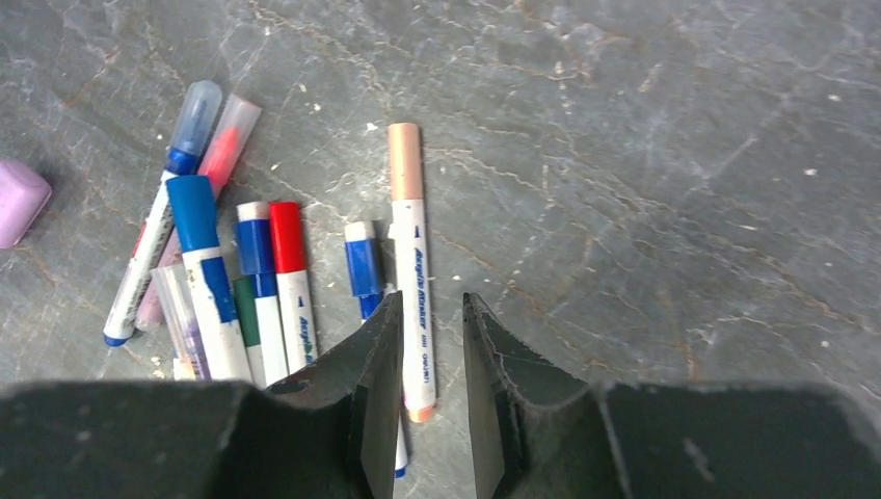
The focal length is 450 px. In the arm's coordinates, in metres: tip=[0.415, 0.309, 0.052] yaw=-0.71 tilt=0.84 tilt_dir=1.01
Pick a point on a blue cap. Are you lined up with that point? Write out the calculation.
Blue cap: at (193, 210)
Going straight down, the gripper lands at: (450, 285)
Gap right in the image ≈ -0.103 m
Gap up in the image ≈ 0.031 m
Image right, in the arm's axes = (cos(yaw), sin(yaw)) = (cos(-0.71), sin(-0.71)) = (0.758, -0.652)
Image up, in the arm's axes = (-sin(yaw), cos(yaw)) = (0.652, 0.758)
Move = gap right × image right + gap up × image up = -0.103 × (0.758, -0.652) + 0.031 × (0.652, 0.758) = (-0.058, 0.091) m
Goal = tip + move = (0.415, 0.309) + (-0.058, 0.091) = (0.357, 0.400) m
Distance to move = √((-0.058)² + 0.091²) = 0.108 m
Lined up (within 0.02 m)? 0.108 ≥ 0.02, so no
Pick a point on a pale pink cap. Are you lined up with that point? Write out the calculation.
Pale pink cap: at (405, 156)
Going straight down, the gripper lands at: (450, 285)
Gap right in the image ≈ -0.017 m
Gap up in the image ≈ 0.052 m
Image right, in the arm's axes = (cos(yaw), sin(yaw)) = (cos(-0.71), sin(-0.71)) = (0.758, -0.652)
Image up, in the arm's axes = (-sin(yaw), cos(yaw)) = (0.652, 0.758)
Move = gap right × image right + gap up × image up = -0.017 × (0.758, -0.652) + 0.052 × (0.652, 0.758) = (0.021, 0.051) m
Goal = tip + move = (0.415, 0.309) + (0.021, 0.051) = (0.436, 0.360) m
Distance to move = √(0.021² + 0.051²) = 0.055 m
Lined up (within 0.02 m)? 0.055 ≥ 0.02, so no
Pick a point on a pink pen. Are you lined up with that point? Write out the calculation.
Pink pen: at (240, 114)
Going straight down, the gripper lands at: (450, 285)
Gap right in the image ≈ -0.090 m
Gap up in the image ≈ 0.072 m
Image right, in the arm's axes = (cos(yaw), sin(yaw)) = (cos(-0.71), sin(-0.71)) = (0.758, -0.652)
Image up, in the arm's axes = (-sin(yaw), cos(yaw)) = (0.652, 0.758)
Move = gap right × image right + gap up × image up = -0.090 × (0.758, -0.652) + 0.072 × (0.652, 0.758) = (-0.021, 0.113) m
Goal = tip + move = (0.415, 0.309) + (-0.021, 0.113) = (0.394, 0.422) m
Distance to move = √((-0.021)² + 0.113²) = 0.115 m
Lined up (within 0.02 m)? 0.115 ≥ 0.02, so no
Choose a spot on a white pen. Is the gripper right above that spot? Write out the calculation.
White pen: at (203, 94)
Going straight down, the gripper lands at: (450, 285)
Gap right in the image ≈ -0.108 m
Gap up in the image ≈ 0.083 m
Image right, in the arm's axes = (cos(yaw), sin(yaw)) = (cos(-0.71), sin(-0.71)) = (0.758, -0.652)
Image up, in the arm's axes = (-sin(yaw), cos(yaw)) = (0.652, 0.758)
Move = gap right × image right + gap up × image up = -0.108 × (0.758, -0.652) + 0.083 × (0.652, 0.758) = (-0.028, 0.133) m
Goal = tip + move = (0.415, 0.309) + (-0.028, 0.133) = (0.387, 0.442) m
Distance to move = √((-0.028)² + 0.133²) = 0.136 m
Lined up (within 0.02 m)? 0.136 ≥ 0.02, so no
